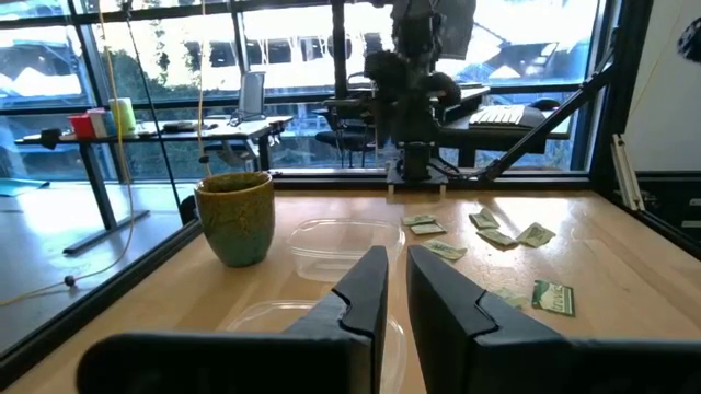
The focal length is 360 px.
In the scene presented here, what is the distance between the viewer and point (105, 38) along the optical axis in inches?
124.30

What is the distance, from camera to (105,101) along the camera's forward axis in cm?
356.3

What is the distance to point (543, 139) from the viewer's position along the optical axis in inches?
29.34

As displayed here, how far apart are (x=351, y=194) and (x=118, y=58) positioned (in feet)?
11.74

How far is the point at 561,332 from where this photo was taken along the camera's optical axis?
336 mm

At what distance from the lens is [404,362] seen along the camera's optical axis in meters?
0.31

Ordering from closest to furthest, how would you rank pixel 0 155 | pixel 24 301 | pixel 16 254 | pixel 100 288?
pixel 100 288 < pixel 24 301 < pixel 16 254 < pixel 0 155

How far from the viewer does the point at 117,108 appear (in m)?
2.04

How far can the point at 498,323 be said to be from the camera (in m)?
0.06

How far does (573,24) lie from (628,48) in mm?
2735

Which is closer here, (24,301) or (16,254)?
(24,301)

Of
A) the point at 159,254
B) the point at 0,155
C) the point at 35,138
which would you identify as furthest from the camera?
the point at 0,155

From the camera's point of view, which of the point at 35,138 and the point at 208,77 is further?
the point at 208,77

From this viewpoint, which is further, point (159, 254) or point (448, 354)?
point (159, 254)

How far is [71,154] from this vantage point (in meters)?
3.70

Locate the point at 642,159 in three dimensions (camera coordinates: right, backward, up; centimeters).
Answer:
(144.4, -175.5, 20.9)

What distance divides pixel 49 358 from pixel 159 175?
3.62 meters

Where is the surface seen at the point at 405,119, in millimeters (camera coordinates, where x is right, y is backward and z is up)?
(82, -558, 128)

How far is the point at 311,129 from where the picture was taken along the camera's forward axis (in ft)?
10.78

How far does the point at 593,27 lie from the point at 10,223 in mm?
5088

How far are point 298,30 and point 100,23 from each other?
1.89 m

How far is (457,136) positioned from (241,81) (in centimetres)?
234.3

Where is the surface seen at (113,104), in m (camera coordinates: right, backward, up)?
(-1.404, -2.052, 0.564)
